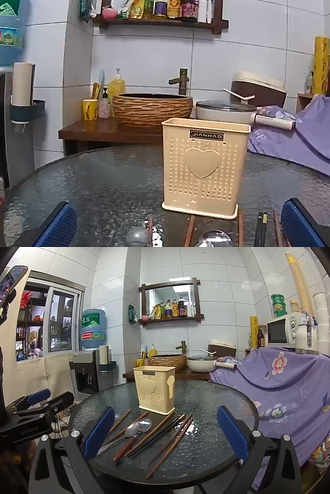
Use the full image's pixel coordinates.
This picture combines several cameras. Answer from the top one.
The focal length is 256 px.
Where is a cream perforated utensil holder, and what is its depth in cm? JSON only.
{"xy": [203, 167], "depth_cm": 40.9}
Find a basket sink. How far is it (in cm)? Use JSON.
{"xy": [153, 108], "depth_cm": 106.2}
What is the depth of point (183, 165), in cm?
41.9
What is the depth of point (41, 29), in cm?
99.9
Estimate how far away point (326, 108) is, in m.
1.149
